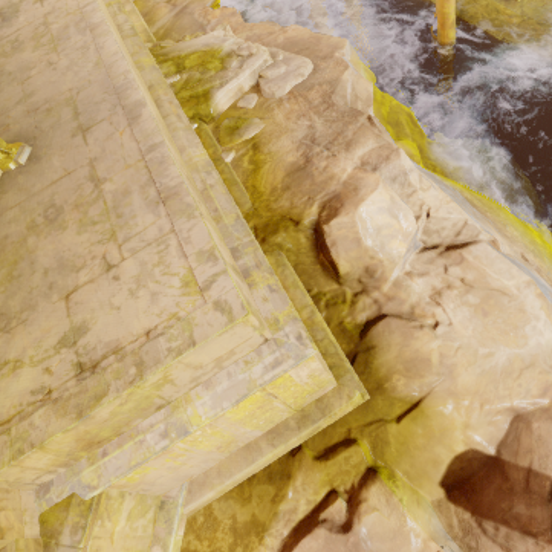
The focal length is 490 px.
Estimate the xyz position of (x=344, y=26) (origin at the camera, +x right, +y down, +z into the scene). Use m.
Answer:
(1.37, -4.96, 9.03)

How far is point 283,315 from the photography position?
317 cm

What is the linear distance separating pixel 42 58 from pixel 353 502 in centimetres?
491

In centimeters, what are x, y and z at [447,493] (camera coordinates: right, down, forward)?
(124, 152, 374)

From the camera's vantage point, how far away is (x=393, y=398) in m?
3.84

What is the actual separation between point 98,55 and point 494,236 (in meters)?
4.11

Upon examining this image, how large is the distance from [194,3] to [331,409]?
6653 millimetres

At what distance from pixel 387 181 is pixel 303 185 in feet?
2.69

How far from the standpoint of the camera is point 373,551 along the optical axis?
11.6 ft

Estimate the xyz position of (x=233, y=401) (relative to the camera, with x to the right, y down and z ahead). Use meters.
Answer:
(-0.24, 0.72, 3.07)

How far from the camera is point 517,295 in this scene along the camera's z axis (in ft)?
13.4

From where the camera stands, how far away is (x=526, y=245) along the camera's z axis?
477 centimetres

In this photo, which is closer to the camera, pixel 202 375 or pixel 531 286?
pixel 202 375

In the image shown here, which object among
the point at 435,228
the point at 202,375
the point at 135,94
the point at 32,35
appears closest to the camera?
the point at 202,375

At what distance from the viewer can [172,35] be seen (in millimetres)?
7061

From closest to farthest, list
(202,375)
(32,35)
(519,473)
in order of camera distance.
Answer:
(202,375)
(519,473)
(32,35)

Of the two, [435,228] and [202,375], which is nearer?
[202,375]

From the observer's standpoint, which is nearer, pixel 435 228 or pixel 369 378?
pixel 369 378

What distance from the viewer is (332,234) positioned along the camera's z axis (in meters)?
4.32

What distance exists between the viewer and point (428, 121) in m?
7.59

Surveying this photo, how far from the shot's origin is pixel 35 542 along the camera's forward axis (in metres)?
3.05

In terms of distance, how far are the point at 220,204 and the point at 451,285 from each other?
6.82 feet

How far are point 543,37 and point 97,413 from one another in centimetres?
735
